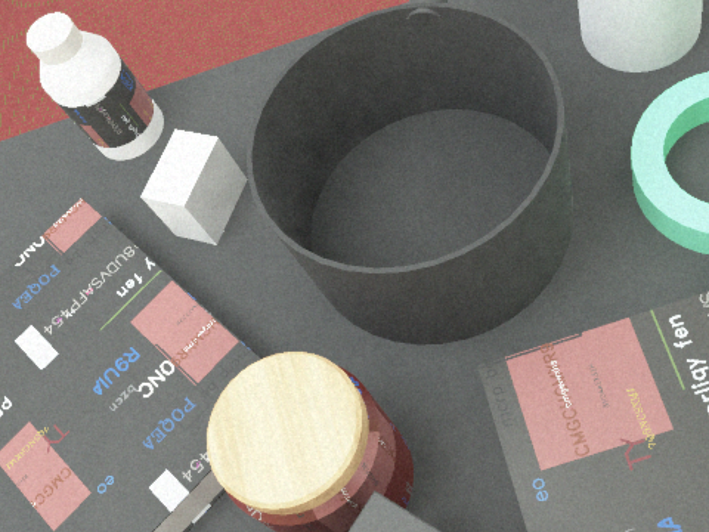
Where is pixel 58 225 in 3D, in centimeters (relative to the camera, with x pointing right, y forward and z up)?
(-18.7, 61.9, 2.5)

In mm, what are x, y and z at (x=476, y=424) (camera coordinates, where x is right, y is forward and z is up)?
(66, 509, -86)

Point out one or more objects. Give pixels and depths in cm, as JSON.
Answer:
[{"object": "bottle", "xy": [95, 87], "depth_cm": 61.0}, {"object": "book", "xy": [681, 427], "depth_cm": 46.2}, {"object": "mug", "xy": [643, 0], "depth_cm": 53.1}, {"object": "pot", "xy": [420, 155], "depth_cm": 59.7}]

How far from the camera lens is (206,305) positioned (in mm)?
595

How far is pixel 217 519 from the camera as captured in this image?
526mm

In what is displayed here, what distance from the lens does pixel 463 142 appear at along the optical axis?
0.592 metres

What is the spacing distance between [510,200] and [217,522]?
0.250m

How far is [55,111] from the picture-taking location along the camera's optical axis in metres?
1.589

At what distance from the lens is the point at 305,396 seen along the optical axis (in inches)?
17.20

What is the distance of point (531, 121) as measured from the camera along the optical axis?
1.863 feet

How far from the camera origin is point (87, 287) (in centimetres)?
58.9

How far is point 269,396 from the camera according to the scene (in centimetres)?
44.2
